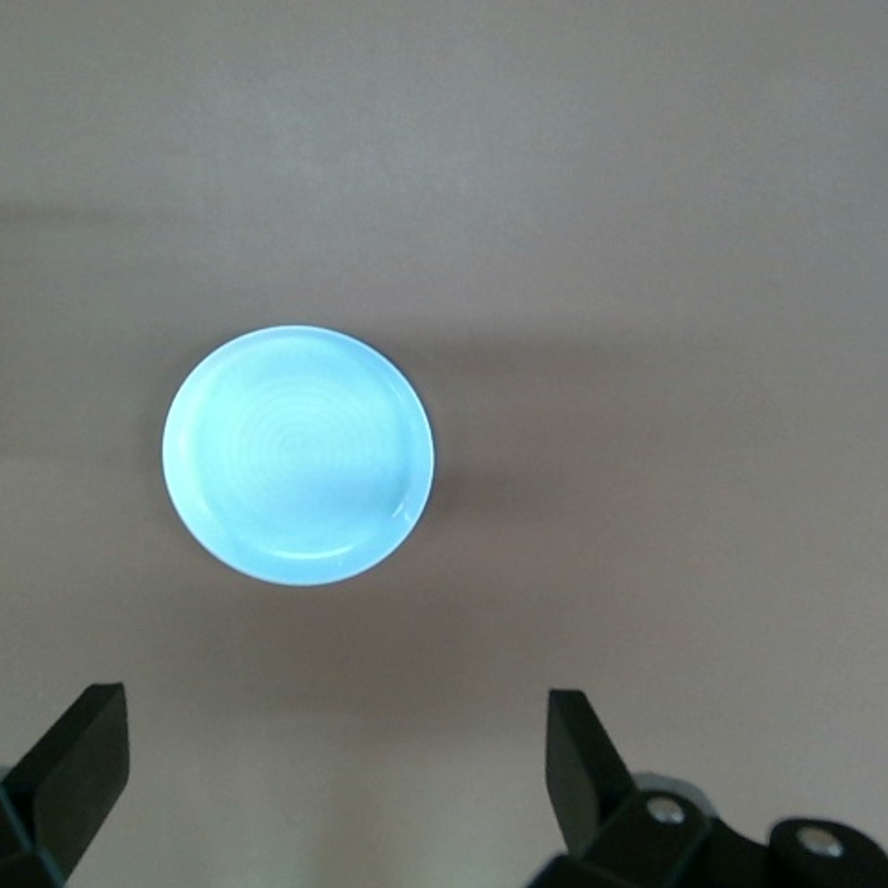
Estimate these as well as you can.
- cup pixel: Can't see any cup.
